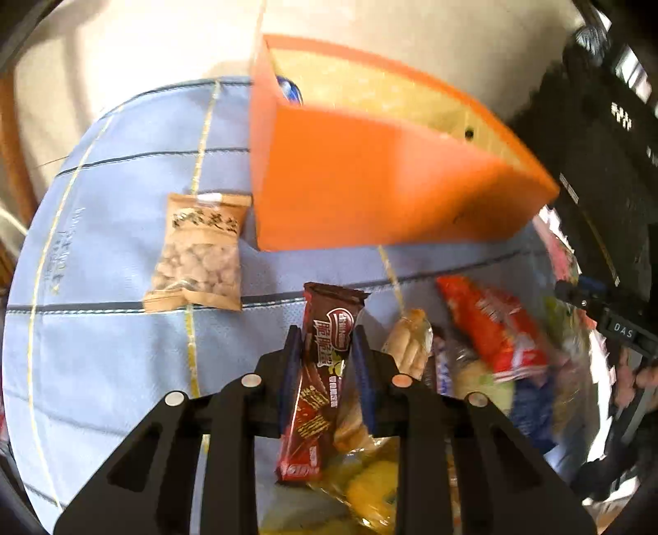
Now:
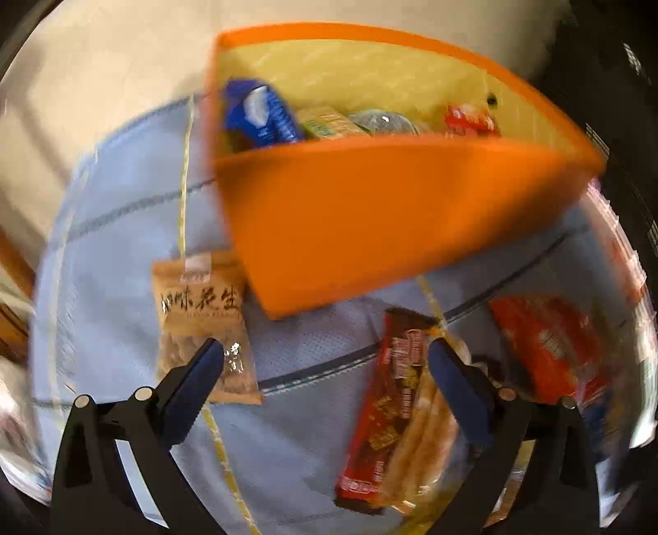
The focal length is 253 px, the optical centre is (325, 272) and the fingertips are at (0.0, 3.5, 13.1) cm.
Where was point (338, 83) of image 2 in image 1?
[342, 97]
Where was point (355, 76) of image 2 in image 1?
[357, 93]
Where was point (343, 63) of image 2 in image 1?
[350, 81]
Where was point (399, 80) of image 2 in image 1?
[392, 104]
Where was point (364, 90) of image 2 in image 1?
[362, 106]
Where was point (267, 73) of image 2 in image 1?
[290, 74]
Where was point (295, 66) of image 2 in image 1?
[313, 75]
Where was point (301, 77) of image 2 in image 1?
[315, 85]
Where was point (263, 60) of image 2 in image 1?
[290, 64]
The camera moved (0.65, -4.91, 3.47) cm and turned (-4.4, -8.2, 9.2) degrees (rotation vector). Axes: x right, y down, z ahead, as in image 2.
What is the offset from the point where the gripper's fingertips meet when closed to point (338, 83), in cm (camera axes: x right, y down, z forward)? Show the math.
In image 1: (342, 97)
Lens distortion: too large to triangulate
Depth by eye ≈ 19.1 cm
Right of the camera ≈ 1.2 cm
Down from the camera ≈ -17.9 cm
Offset = (right, down, depth) − fingertips = (1.2, -17.9, 19.1) − (0.0, 3.5, 13.1) = (1.2, -21.4, 6.0) cm
If I closed now, would that point be between the fingertips? no
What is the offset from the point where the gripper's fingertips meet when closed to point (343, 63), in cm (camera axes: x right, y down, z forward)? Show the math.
In image 1: (350, 81)
Lens distortion: too large to triangulate
Depth by eye ≈ 17.2 cm
Right of the camera ≈ 1.6 cm
Down from the camera ≈ -19.1 cm
Offset = (right, down, depth) − fingertips = (1.6, -19.1, 17.2) − (0.0, 3.5, 13.1) = (1.6, -22.6, 4.1) cm
If I closed now, would that point be between the fingertips? no
